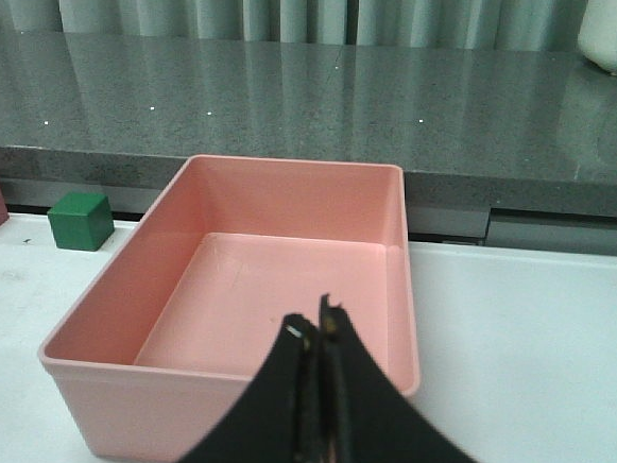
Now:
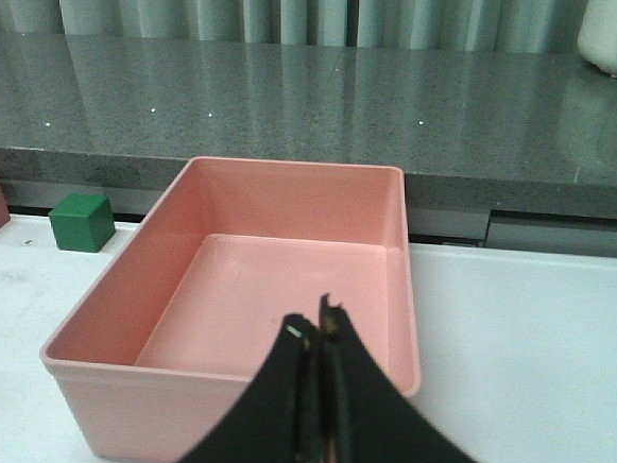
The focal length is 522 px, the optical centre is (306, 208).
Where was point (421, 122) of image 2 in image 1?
[420, 120]
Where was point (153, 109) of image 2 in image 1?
[152, 108]
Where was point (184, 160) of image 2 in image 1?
[183, 159]
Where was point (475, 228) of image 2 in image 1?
[475, 227]
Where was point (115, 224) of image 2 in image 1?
[114, 223]
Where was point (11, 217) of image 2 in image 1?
[9, 215]
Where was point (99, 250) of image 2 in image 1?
[98, 248]
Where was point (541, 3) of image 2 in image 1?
[541, 1]
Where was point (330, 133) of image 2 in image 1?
[330, 131]
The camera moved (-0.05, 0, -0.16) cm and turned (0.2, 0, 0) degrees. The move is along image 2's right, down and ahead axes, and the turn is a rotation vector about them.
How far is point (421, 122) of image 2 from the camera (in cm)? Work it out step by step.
Same point in image 1: (420, 120)
Lens distortion: small
Corrected for the turn = (420, 120) rotated by (-0.2, 0, 0) degrees = (420, 122)
Shift in x = 420 - 421 = -1 px, too small to triangulate
Depth: about 72.2 cm
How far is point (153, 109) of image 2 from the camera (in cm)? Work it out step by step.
Same point in image 1: (152, 108)
Lens distortion: small
Corrected for the turn = (152, 108) rotated by (-0.2, 0, 0) degrees = (152, 110)
Shift in x = 152 - 153 = -1 px, too small to triangulate
Depth: about 75.5 cm
